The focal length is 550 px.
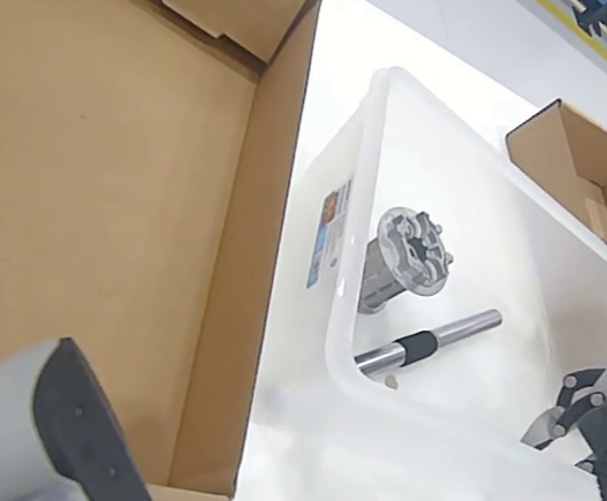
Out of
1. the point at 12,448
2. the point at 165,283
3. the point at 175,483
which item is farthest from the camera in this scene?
the point at 165,283

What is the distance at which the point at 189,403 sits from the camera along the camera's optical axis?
0.269 metres

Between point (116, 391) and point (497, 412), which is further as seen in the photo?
point (497, 412)

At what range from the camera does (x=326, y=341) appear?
9.48 inches

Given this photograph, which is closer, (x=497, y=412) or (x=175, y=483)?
(x=175, y=483)

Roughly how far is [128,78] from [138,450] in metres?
0.222

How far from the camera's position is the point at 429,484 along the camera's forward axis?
34.8 centimetres

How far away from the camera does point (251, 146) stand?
0.362 metres

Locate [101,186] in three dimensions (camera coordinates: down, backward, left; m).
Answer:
(-0.034, -0.311, 0.108)

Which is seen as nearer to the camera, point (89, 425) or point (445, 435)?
point (89, 425)

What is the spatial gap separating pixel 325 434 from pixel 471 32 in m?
1.997

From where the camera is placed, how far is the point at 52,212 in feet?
0.947

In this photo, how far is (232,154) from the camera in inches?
14.67

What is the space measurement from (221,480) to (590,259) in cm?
34.3

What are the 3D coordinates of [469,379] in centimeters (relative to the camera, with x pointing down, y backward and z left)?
(10.0, -41.8, -13.1)

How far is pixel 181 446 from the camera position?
0.257 meters

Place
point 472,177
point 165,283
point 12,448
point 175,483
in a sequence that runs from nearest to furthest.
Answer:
point 12,448, point 175,483, point 165,283, point 472,177

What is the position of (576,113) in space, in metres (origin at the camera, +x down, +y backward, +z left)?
(-0.136, -0.560, -0.270)

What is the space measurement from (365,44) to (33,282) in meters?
0.364

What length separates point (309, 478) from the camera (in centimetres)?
30.1

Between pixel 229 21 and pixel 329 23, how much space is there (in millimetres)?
136

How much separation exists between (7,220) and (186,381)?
115mm

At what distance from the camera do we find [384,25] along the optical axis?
0.542m
